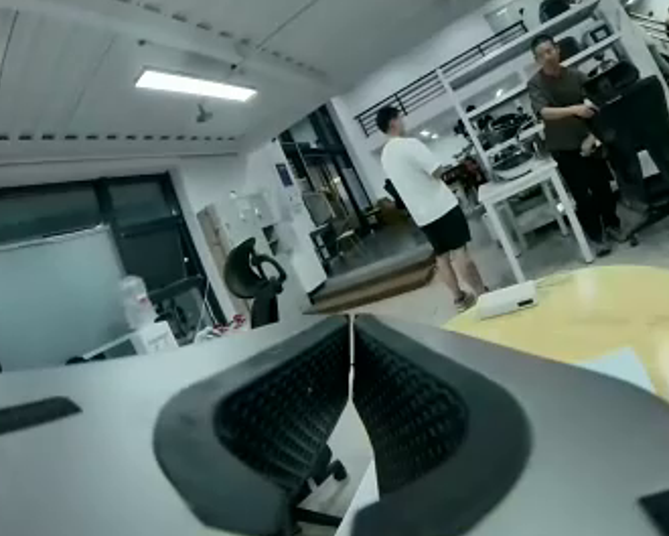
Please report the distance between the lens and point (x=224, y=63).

103.7 in, roughly.

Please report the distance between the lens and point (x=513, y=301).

26.3 in, roughly.

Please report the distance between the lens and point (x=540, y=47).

56.9 in, roughly.

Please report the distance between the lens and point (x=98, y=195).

130.8 in, roughly.

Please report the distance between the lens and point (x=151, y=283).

147.3 in, roughly.

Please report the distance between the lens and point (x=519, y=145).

95.3 in, roughly.

